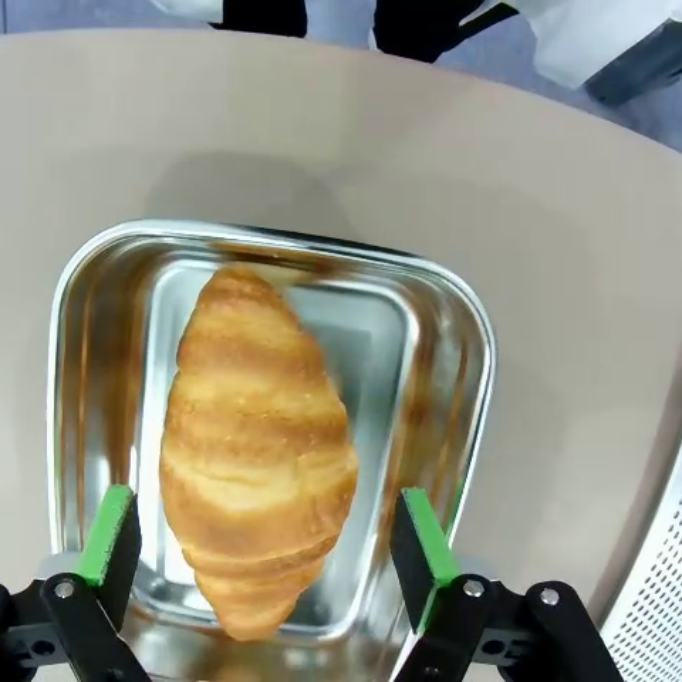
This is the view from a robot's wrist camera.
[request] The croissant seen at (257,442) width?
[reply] 6.4 cm
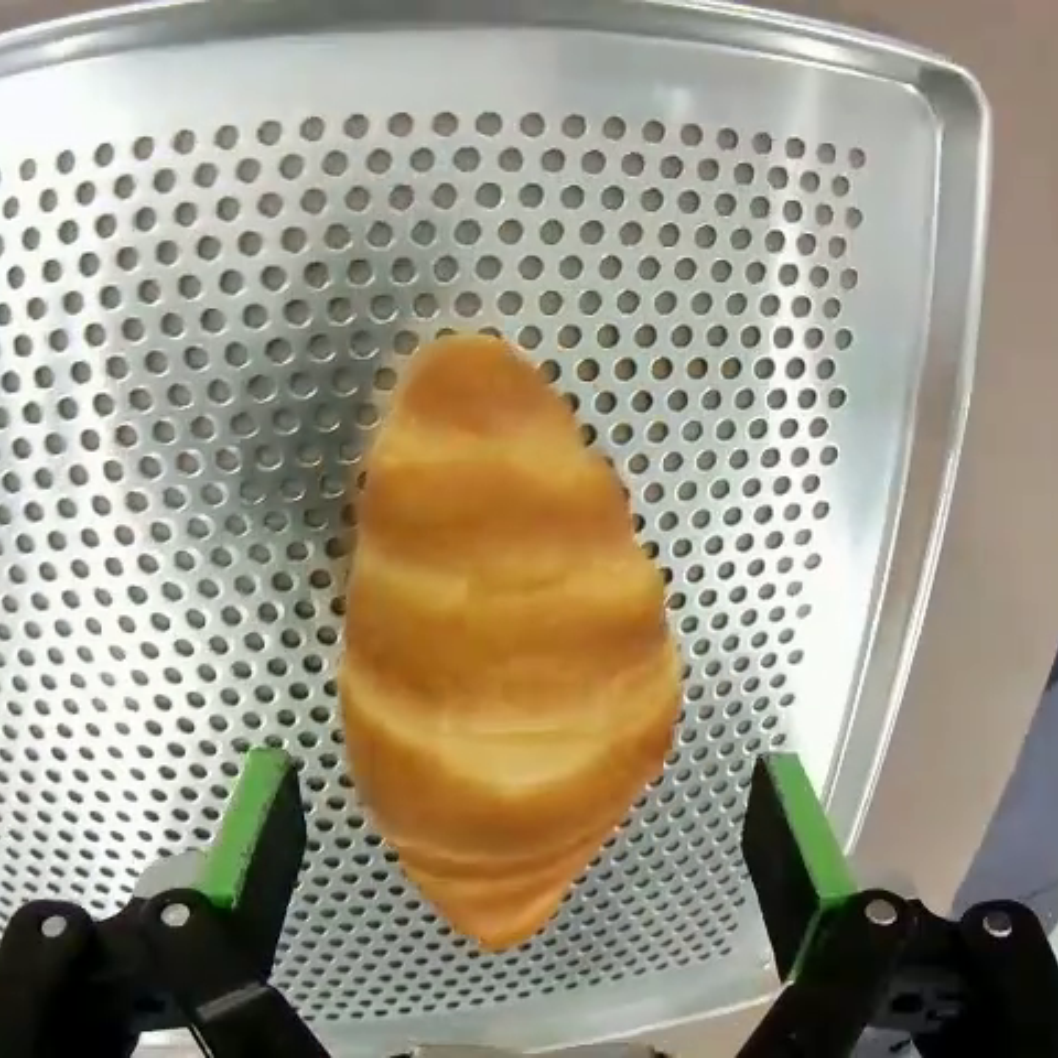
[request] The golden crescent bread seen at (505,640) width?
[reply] 6.4 cm
